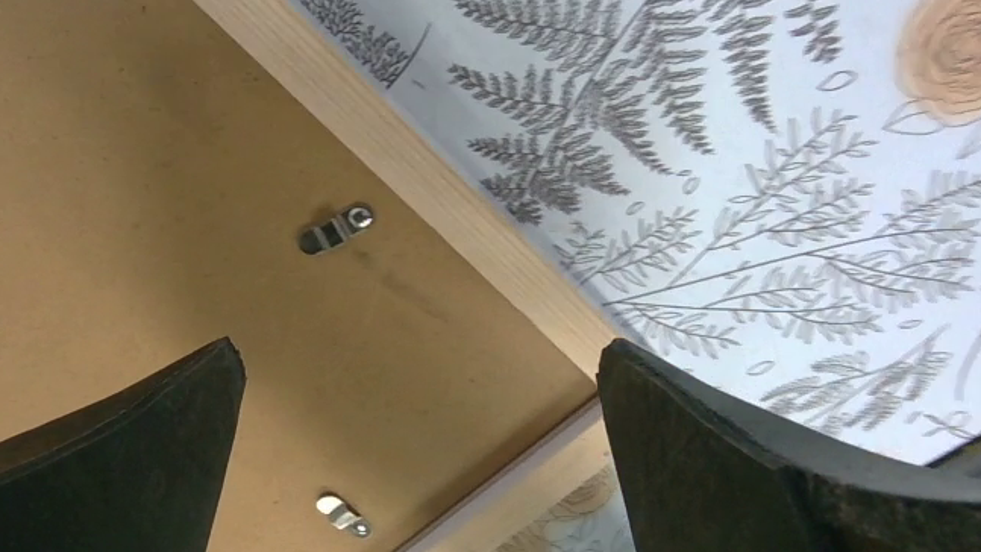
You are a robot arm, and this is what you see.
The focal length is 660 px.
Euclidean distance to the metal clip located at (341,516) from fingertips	99mm
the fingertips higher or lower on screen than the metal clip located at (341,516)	higher
